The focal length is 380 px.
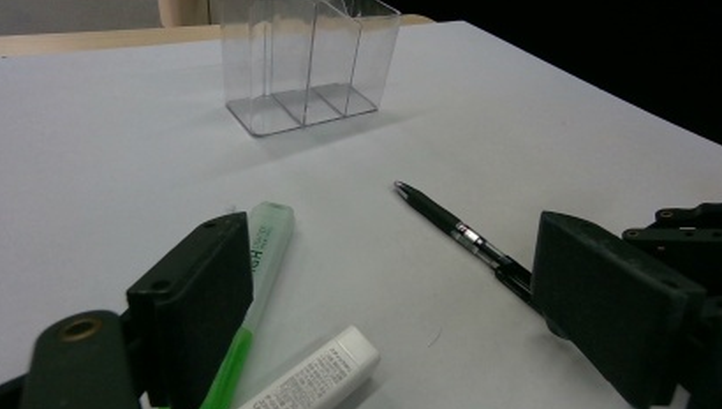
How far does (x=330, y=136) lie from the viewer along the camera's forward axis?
1.026 ft

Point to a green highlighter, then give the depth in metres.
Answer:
[263, 260], 0.194 metres

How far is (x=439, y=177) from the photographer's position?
299mm

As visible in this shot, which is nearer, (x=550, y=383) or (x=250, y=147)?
(x=550, y=383)

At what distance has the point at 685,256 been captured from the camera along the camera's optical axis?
186mm

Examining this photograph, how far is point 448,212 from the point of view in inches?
10.01

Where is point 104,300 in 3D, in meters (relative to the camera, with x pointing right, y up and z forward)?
(-0.119, -0.045, 0.176)

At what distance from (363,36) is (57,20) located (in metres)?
2.206

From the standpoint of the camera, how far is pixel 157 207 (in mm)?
224

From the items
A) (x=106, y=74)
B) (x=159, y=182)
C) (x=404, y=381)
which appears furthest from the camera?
(x=106, y=74)

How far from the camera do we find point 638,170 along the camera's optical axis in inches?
14.51

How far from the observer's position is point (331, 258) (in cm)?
22.0

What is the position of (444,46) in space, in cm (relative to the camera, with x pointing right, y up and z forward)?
(11.6, 21.9, 52.9)

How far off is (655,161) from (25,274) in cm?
51.4

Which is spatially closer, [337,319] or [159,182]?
[337,319]

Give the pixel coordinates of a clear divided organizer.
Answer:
(307, 66)

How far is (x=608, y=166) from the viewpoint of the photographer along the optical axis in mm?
363

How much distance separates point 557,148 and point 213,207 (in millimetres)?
317

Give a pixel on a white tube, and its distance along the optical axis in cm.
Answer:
[316, 378], 14.8 cm

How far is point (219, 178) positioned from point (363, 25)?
0.502 feet
